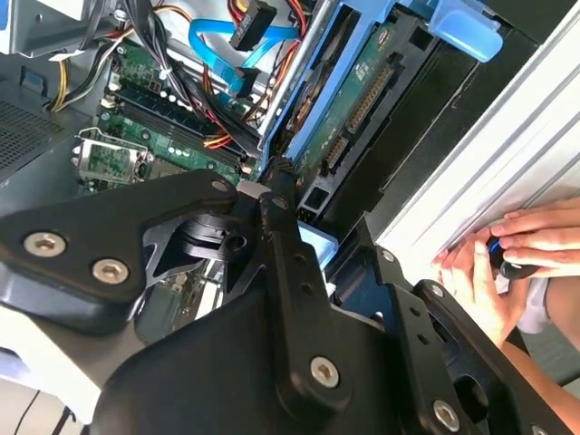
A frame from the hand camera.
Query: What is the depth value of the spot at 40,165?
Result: 31.4 cm.
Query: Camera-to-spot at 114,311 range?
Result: 6.2 cm.
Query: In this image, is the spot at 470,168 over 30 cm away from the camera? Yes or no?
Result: Yes.
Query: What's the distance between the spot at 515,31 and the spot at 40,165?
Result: 36.2 cm.
